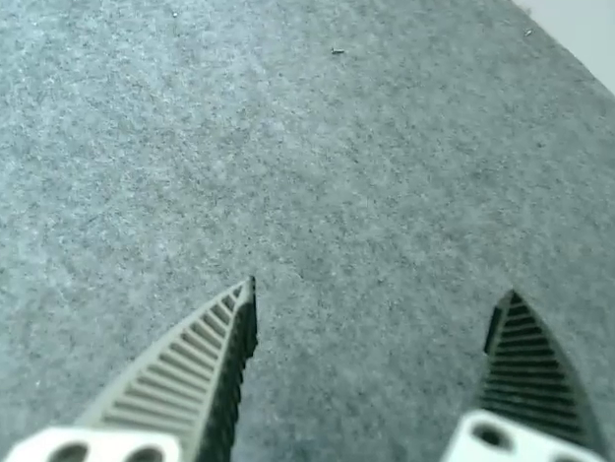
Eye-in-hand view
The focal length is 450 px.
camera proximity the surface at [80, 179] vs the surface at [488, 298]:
surface at [80, 179]
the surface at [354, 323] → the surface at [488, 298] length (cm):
7.7
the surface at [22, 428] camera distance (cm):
15.9
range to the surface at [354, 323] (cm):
21.1
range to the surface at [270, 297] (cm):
20.5
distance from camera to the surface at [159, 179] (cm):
21.5
